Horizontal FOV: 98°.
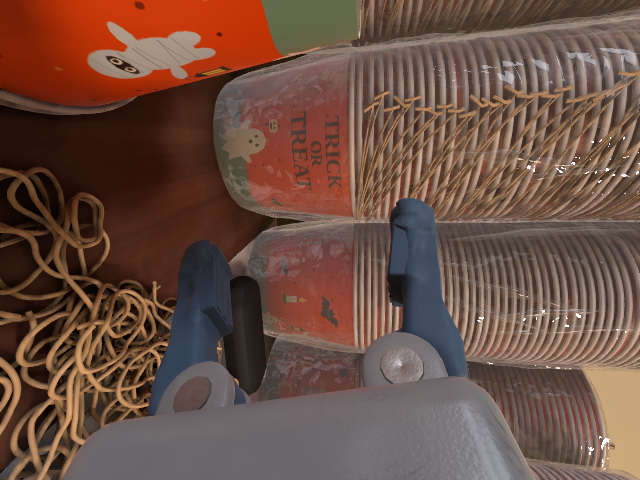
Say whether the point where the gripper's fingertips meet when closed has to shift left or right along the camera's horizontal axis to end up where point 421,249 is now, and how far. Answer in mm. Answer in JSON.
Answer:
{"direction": "right", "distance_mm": 40}

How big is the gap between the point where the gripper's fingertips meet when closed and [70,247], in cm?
12.4

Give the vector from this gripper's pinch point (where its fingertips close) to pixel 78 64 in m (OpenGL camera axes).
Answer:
(-0.079, 0.062, 0.025)

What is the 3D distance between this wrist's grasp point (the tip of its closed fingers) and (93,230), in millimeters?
125

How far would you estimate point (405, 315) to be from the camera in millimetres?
75

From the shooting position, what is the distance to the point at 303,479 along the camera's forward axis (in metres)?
0.038

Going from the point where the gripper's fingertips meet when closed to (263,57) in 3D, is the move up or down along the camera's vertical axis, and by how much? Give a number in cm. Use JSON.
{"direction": "up", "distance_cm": 7.4}

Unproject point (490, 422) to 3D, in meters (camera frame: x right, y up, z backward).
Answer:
(0.024, -0.025, -0.038)

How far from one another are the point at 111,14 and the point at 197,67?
0.107 feet

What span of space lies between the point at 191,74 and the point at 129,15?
0.036 m

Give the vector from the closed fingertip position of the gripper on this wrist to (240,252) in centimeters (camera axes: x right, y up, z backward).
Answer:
(-8.9, -1.5, -21.0)

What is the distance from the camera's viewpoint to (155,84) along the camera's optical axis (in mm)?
122

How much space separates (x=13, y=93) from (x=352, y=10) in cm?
13.4

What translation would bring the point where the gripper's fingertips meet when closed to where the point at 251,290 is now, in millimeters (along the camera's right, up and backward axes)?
(-65, -53, -167)

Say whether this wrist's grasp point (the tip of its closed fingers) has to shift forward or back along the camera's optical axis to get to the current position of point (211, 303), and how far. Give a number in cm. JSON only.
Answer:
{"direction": "back", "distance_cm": 3.1}

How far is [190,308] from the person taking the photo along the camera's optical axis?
92mm

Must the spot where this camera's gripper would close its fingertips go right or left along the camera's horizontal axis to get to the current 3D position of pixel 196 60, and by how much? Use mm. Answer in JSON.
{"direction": "left", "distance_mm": 41}

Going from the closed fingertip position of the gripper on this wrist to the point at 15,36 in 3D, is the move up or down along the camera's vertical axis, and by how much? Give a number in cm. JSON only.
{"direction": "up", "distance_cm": 6.2}

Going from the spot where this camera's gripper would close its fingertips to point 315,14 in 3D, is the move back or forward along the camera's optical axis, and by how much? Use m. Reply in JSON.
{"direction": "back", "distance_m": 0.035}

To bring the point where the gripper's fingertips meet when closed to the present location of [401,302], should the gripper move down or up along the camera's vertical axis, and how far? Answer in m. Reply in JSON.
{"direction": "down", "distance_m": 0.021}
